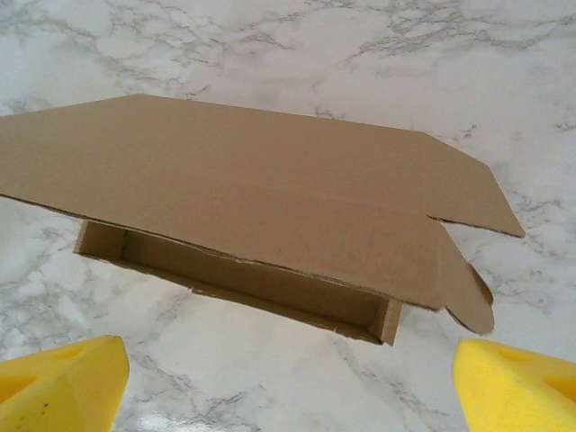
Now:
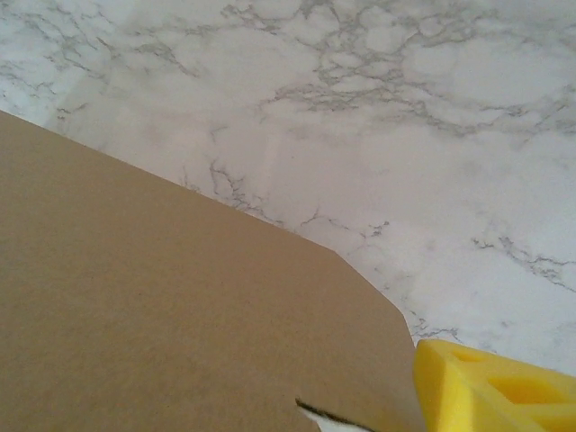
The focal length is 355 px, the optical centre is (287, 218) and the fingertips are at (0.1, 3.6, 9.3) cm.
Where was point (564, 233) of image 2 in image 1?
out of view
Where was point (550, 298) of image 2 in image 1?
out of view
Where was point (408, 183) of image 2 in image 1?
[485, 92]
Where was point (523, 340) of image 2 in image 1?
out of view
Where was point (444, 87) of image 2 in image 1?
[499, 16]
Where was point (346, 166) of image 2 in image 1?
[429, 90]
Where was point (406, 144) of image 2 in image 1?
[477, 64]
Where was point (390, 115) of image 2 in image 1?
[458, 46]
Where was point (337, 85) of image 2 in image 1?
[408, 33]
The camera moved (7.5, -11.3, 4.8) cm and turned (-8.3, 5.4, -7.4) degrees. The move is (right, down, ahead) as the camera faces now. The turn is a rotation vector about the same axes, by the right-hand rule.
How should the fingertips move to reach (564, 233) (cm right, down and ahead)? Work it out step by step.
Same point in image 1: out of view, so can't triangulate
Estimated depth ≈ 25.7 cm
Right of the camera ≈ 20.3 cm
Down from the camera ≈ 1.1 cm
From the fingertips = (right, down, depth) - fingertips = (20.3, 1.1, 25.7) - (0.1, 3.6, 9.3) = (20.2, -2.5, 16.4) cm
Would closing now pinch that exact spot? no
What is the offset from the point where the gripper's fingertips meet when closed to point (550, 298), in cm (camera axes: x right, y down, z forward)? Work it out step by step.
Same point in image 1: out of view, so can't triangulate
Estimated depth ≈ 25.4 cm
Right of the camera ≈ 19.0 cm
Down from the camera ≈ 5.8 cm
From the fingertips = (right, down, depth) - fingertips = (19.0, 5.8, 25.4) - (0.1, 3.6, 9.3) = (18.9, 2.2, 16.1) cm
Would closing now pinch that exact spot? no
